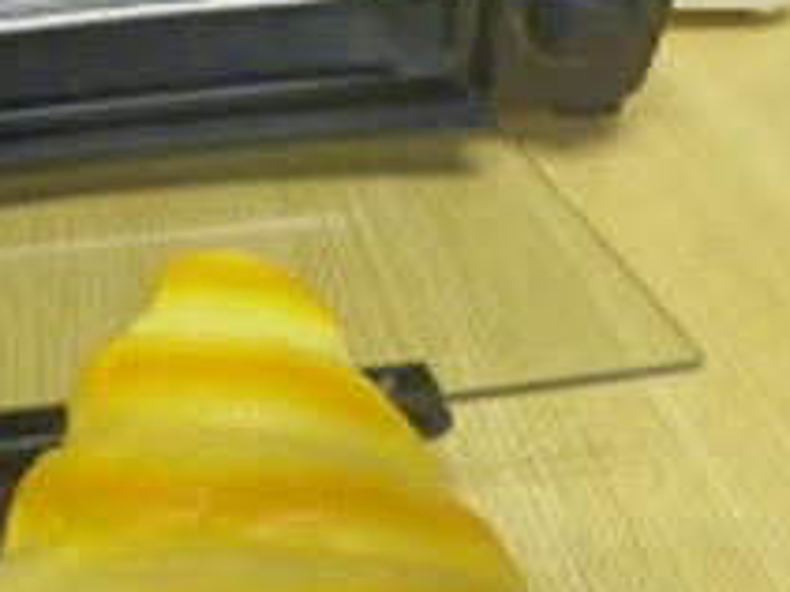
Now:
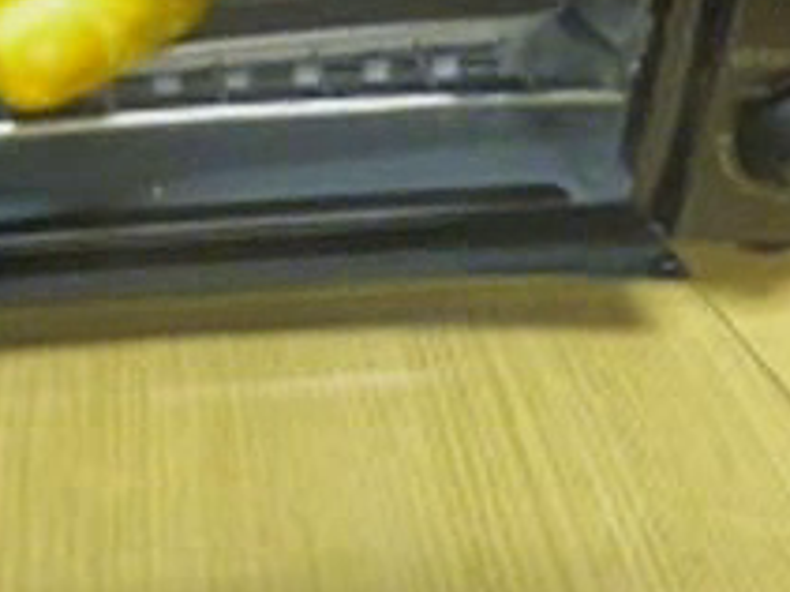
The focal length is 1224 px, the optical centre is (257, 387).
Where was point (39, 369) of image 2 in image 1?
out of view
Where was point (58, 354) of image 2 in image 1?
[0, 217]
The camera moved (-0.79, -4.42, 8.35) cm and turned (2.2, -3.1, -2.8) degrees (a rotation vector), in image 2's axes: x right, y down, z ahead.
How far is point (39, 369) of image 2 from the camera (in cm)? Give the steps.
In image 1: out of view, so can't triangulate
Depth ≈ 32.7 cm
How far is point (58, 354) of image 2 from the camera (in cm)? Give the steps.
In image 1: (0, 217)
Lens distortion: too large to triangulate
Depth ≈ 33.1 cm
